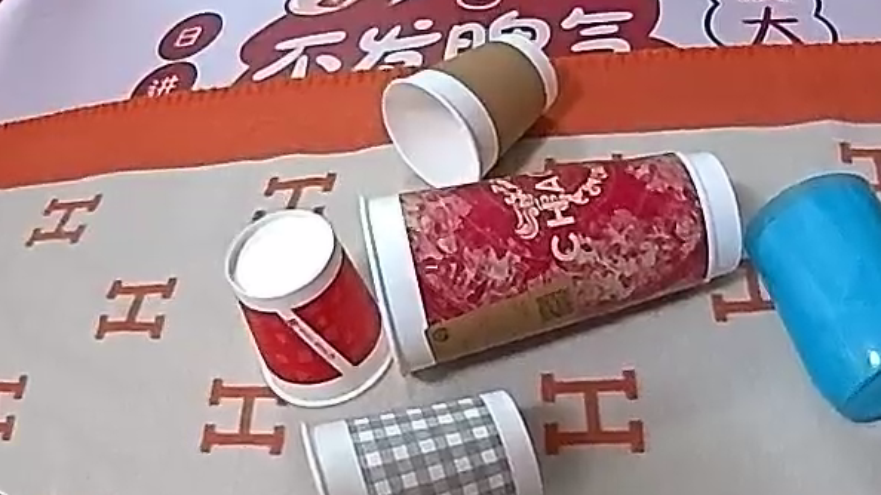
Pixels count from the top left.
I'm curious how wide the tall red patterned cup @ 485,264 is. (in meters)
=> 0.071
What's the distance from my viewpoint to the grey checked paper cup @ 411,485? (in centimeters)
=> 34.1
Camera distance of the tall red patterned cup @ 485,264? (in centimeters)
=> 39.0
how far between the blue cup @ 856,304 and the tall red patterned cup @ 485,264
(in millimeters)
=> 160
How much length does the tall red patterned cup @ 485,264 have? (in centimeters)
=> 16.7
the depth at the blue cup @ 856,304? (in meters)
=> 0.361
